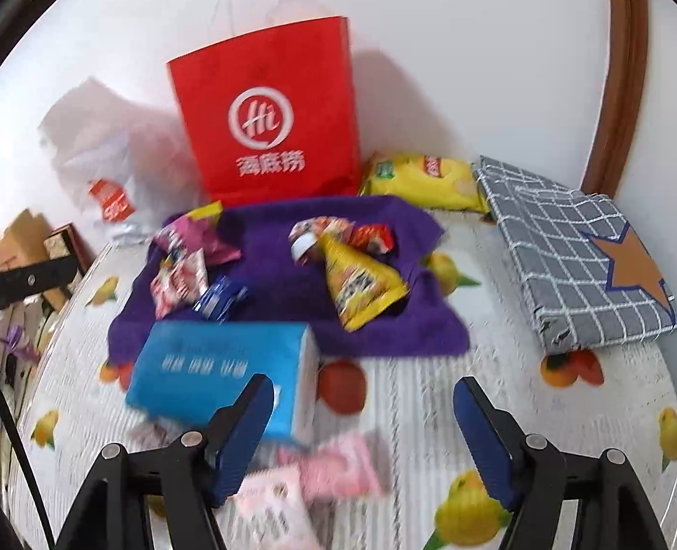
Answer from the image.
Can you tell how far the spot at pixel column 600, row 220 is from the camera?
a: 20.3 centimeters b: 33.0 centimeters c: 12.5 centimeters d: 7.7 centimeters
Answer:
b
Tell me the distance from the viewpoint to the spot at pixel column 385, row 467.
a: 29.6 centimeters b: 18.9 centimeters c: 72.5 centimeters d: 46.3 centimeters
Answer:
b
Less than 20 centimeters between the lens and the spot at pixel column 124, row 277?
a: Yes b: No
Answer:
b
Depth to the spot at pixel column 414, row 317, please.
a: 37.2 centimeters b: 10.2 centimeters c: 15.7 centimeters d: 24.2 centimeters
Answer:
d
